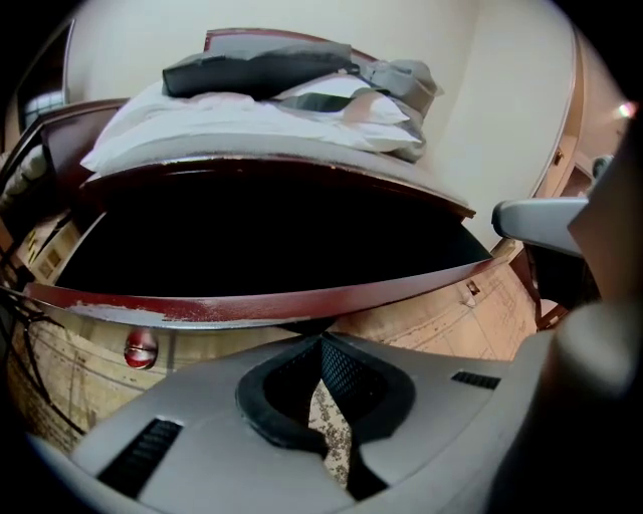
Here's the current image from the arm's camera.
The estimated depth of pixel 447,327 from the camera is 56 cm.
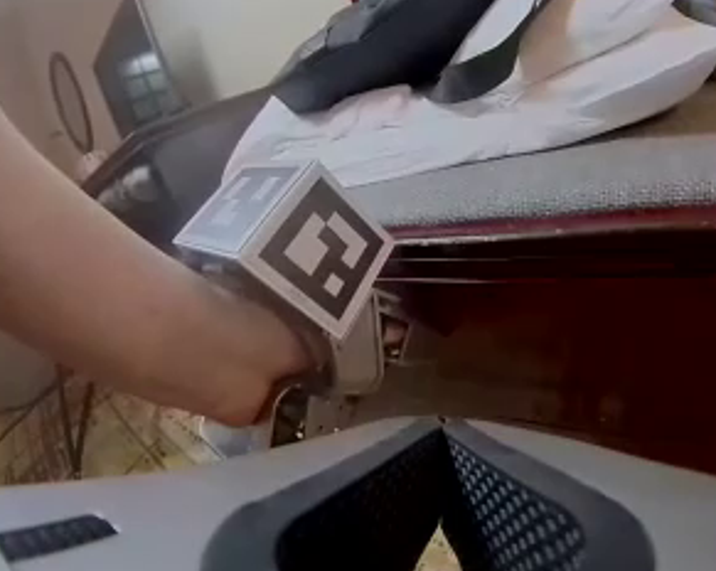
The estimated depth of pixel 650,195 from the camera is 17 cm.
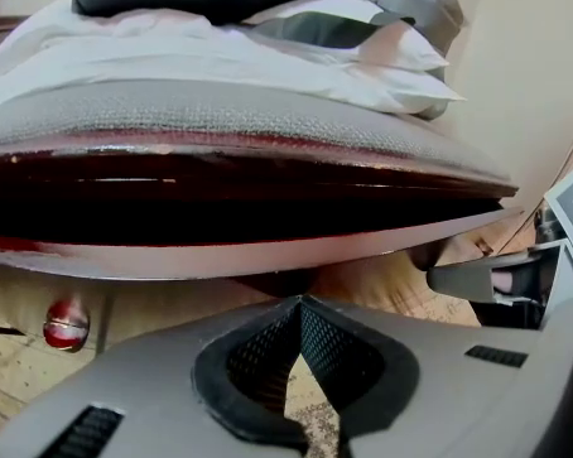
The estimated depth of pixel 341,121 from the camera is 12 cm.
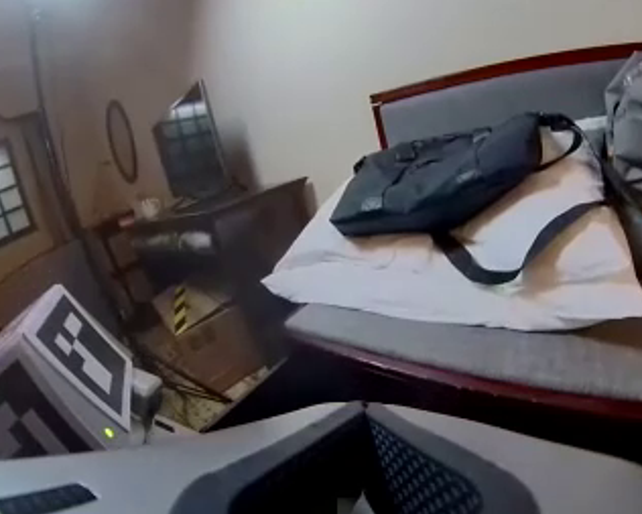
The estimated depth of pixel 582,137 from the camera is 41 cm.
